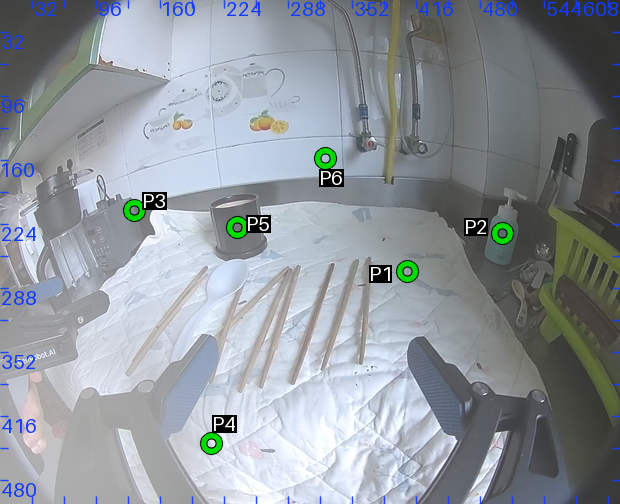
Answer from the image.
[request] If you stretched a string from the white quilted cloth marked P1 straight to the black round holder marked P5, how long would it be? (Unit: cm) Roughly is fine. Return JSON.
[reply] {"result_cm": 32}
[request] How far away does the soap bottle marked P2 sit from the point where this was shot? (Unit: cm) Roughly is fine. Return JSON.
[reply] {"result_cm": 37}
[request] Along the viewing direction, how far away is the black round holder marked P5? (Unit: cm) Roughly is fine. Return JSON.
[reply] {"result_cm": 43}
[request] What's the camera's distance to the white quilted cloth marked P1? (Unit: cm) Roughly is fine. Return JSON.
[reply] {"result_cm": 38}
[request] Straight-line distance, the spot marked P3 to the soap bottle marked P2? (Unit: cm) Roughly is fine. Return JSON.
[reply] {"result_cm": 92}
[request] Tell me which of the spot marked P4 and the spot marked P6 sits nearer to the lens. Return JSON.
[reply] {"result": "spot marked P4"}
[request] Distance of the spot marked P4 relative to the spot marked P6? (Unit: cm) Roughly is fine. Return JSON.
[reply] {"result_cm": 62}
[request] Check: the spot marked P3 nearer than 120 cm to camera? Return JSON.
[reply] {"result": true}
